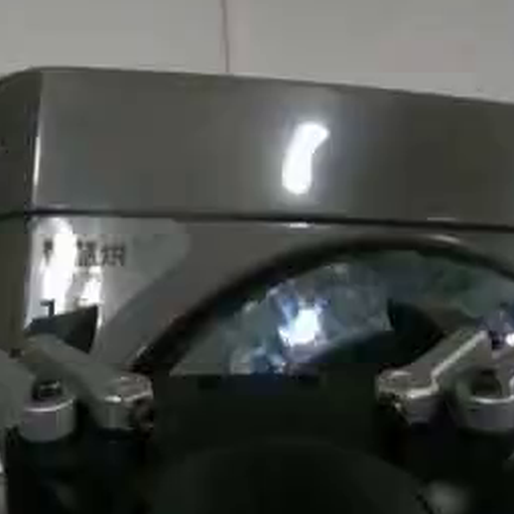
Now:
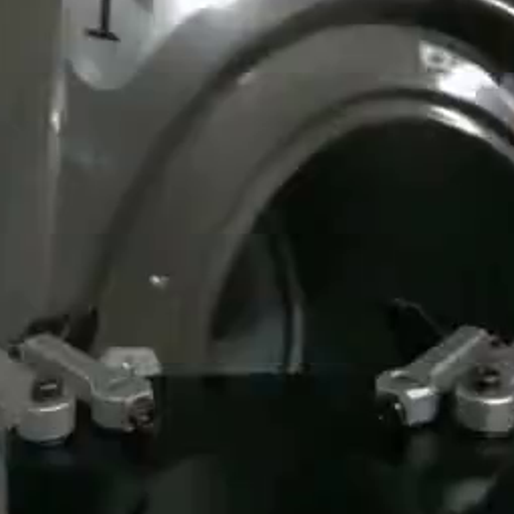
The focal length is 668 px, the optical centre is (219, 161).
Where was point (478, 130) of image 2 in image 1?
hidden
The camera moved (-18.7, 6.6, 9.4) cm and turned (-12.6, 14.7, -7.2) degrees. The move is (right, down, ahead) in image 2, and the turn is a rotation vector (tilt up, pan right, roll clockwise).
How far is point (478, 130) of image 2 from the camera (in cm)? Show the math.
In image 1: hidden, so can't triangulate
Depth by eye ≈ 50.9 cm
